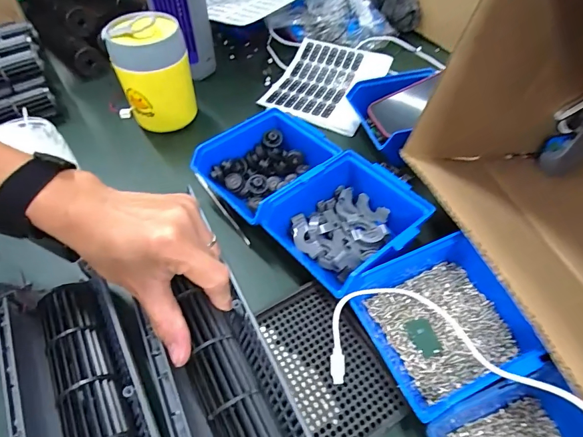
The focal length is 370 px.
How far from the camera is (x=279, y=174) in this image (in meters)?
0.469

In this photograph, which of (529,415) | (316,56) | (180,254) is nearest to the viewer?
(180,254)

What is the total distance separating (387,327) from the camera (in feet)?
1.113

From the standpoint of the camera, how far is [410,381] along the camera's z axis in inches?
12.16

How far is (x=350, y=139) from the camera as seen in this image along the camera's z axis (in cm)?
54.1

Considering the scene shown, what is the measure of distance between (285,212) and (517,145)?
30.1cm

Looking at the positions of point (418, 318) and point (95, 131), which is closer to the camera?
point (418, 318)

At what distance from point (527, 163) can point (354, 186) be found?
0.718 feet

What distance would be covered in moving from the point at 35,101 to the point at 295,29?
1.429 feet

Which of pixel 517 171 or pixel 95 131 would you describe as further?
pixel 95 131

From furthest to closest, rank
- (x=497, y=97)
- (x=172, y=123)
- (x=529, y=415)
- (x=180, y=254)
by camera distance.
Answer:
(x=172, y=123) → (x=497, y=97) → (x=529, y=415) → (x=180, y=254)

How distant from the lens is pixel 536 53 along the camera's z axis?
1.128 ft

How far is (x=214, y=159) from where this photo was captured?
1.441 feet

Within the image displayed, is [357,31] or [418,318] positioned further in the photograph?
[357,31]

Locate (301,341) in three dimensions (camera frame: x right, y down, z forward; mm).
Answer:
(9, 110, 335)

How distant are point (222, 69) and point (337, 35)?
21.9 cm

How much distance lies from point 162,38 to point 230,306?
0.346 m

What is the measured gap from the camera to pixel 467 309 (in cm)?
34.0

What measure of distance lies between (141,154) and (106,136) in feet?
0.204

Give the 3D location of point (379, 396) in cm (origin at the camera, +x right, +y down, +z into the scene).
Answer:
(7.2, 14.6, 30.5)

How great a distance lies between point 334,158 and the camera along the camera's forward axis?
0.410 meters

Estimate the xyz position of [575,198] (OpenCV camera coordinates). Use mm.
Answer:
(338, -24, 445)

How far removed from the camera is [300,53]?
667mm
